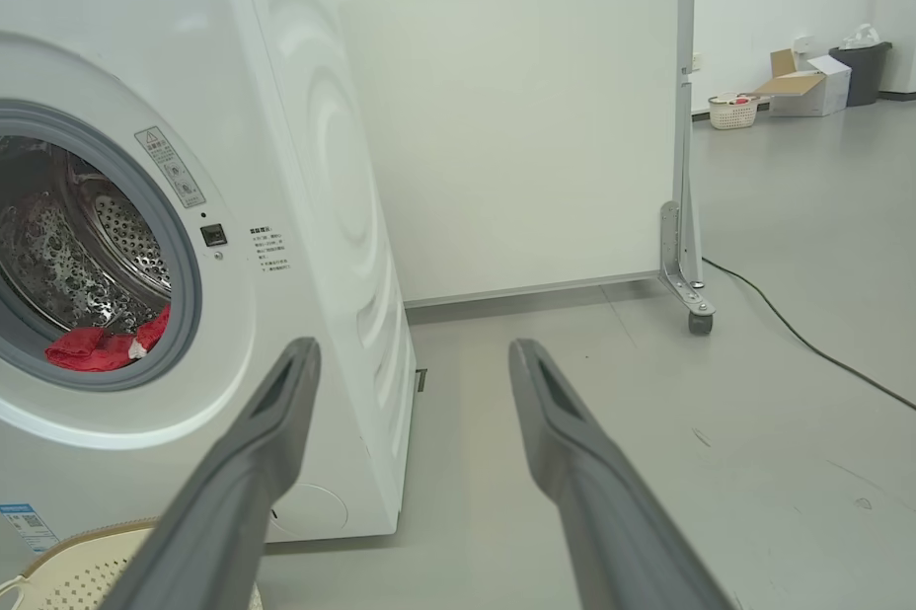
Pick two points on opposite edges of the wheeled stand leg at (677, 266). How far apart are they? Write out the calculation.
Actual size ≈ 24.5 cm
Opposite edges: (661, 216), (700, 333)
Apparent size = sqrt((700 - 661)^2 + (333 - 216)^2) = 123 px
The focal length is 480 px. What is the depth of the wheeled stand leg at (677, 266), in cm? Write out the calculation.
Distance = focal length * actual size / apparent size = 480 * 24.5 / 123 = 95.6 cm
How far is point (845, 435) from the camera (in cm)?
63.4
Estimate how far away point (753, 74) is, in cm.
240.3
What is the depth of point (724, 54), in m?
2.376
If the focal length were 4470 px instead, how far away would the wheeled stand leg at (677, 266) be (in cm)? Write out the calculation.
Distance = focal length * actual size / apparent size = 4470 * 24.5 / 123 = 890.4 cm
